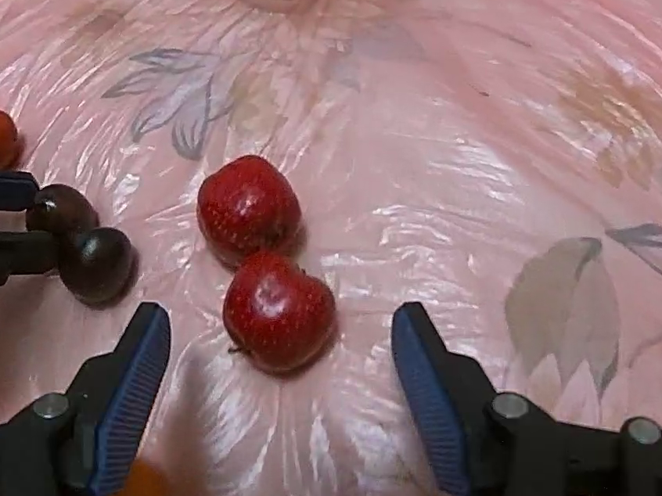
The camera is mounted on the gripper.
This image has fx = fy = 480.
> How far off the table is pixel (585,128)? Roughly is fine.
Its height is 0 cm.
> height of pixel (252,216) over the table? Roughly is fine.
Its height is 2 cm.
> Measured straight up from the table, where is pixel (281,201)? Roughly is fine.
It's 2 cm up.
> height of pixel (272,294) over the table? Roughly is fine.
It's 2 cm up.
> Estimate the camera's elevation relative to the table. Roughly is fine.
The camera is at 14 cm.
